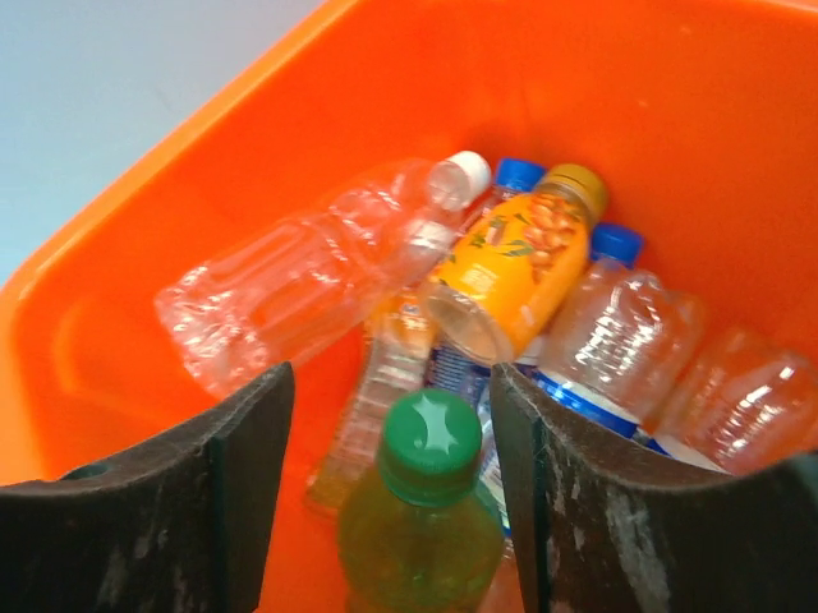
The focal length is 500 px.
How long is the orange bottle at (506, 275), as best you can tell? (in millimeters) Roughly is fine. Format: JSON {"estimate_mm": 121}
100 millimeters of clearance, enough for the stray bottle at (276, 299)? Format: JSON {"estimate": true}
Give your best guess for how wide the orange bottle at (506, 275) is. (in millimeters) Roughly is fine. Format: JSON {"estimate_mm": 58}
